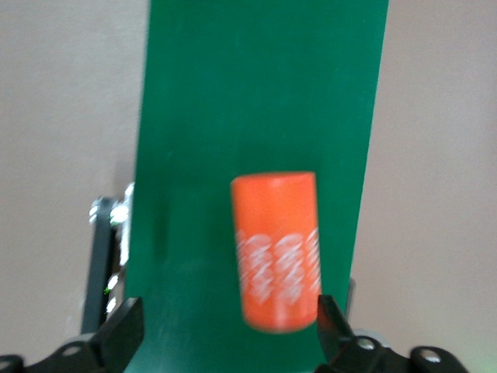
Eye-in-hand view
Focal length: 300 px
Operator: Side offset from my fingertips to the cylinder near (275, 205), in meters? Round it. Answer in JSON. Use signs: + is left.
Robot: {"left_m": -0.02}
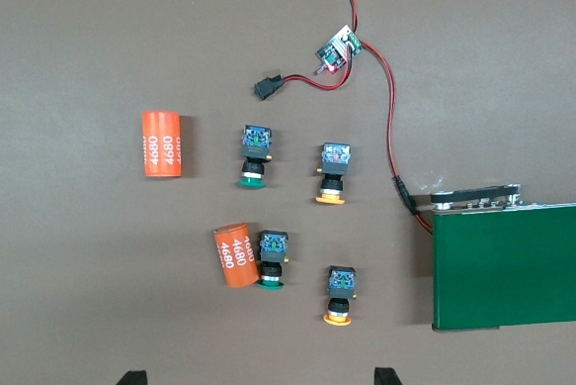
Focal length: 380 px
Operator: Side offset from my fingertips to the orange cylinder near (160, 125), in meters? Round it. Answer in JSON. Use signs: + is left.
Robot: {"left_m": 0.15}
